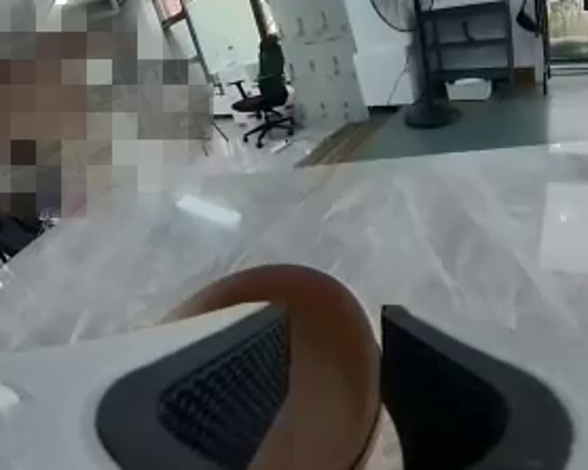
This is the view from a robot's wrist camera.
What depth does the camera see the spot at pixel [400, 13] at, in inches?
78.6 inches.
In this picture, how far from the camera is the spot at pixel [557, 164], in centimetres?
22.9 centimetres.
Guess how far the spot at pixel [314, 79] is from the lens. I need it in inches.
116.2 inches.
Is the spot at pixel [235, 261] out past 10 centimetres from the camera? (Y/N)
Y.
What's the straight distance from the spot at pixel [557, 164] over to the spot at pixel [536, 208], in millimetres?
71 millimetres.
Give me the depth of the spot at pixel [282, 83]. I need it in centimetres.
342.7 centimetres.
